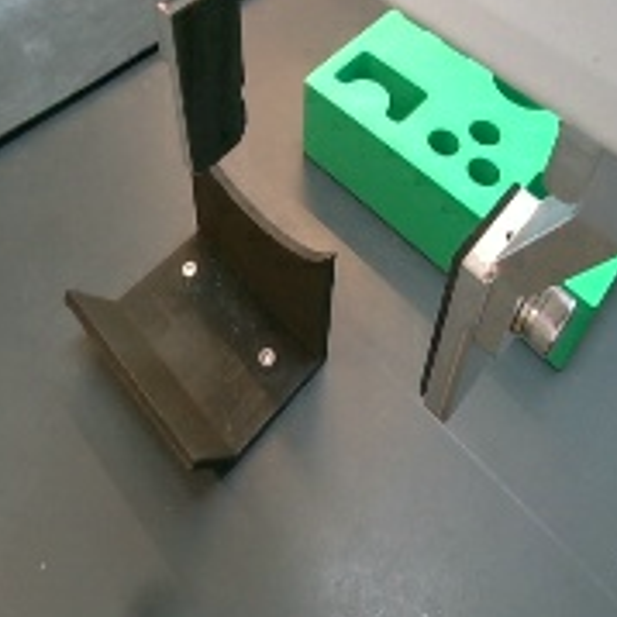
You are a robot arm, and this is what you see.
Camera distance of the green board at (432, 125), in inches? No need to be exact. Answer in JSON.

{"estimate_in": 15}

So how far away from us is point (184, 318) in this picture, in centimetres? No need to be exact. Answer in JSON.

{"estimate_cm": 35}

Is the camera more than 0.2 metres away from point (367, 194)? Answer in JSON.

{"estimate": true}

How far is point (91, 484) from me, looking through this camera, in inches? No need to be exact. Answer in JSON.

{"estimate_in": 12}

